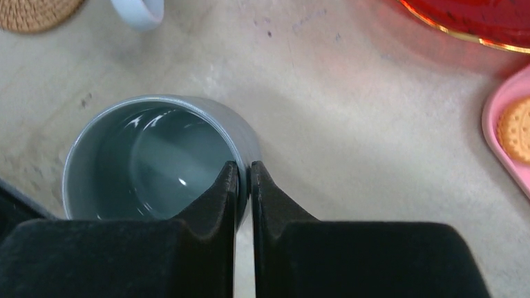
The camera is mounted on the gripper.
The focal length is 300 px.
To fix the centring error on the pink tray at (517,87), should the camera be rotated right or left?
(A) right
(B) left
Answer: A
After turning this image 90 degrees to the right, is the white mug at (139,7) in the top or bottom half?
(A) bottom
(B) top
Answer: B
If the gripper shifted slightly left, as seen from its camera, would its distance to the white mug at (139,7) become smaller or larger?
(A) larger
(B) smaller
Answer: B
